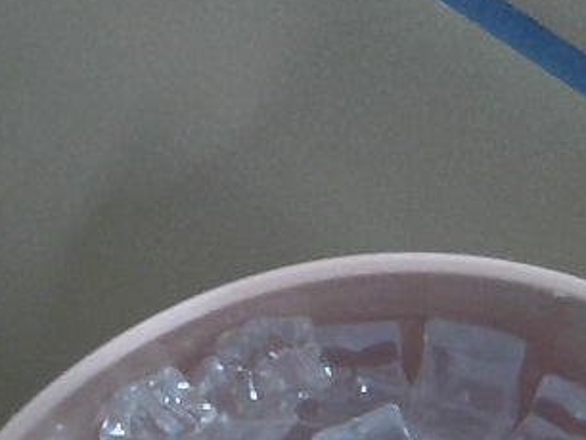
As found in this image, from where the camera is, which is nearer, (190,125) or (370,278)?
(370,278)

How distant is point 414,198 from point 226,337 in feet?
0.267

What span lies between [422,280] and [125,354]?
0.186 feet

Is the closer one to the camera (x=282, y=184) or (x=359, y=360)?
(x=359, y=360)

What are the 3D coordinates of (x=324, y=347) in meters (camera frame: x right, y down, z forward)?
(0.007, 0.030, 0.210)

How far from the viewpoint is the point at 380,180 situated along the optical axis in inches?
10.12

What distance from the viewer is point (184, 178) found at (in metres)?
0.252

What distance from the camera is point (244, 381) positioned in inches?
8.14

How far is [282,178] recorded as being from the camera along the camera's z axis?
0.255 meters

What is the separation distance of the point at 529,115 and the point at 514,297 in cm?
10.2

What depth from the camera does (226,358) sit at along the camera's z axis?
206 mm

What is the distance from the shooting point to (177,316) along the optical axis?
0.155 m

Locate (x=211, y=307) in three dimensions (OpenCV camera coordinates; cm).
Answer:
(-1.4, 1.6, 15.6)

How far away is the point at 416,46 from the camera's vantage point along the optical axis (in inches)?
10.17

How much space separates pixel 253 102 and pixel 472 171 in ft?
0.215

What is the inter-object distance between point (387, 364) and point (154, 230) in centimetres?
8.0

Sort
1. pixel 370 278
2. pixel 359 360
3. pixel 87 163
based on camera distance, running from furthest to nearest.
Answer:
pixel 87 163 → pixel 359 360 → pixel 370 278

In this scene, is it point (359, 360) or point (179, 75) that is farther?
point (179, 75)

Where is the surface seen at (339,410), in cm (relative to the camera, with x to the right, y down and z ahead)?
(1.1, 4.5, 21.0)

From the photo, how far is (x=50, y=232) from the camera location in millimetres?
249

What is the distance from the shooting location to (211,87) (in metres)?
0.253

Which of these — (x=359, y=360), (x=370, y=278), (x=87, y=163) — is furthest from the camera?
(x=87, y=163)

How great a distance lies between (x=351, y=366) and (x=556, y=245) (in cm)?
8.4
